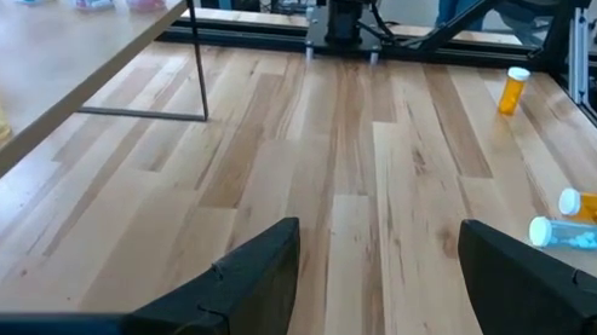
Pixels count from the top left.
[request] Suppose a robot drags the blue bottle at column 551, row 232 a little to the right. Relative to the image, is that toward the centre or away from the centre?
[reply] Away from the centre
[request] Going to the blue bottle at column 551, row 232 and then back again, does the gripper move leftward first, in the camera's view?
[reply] No
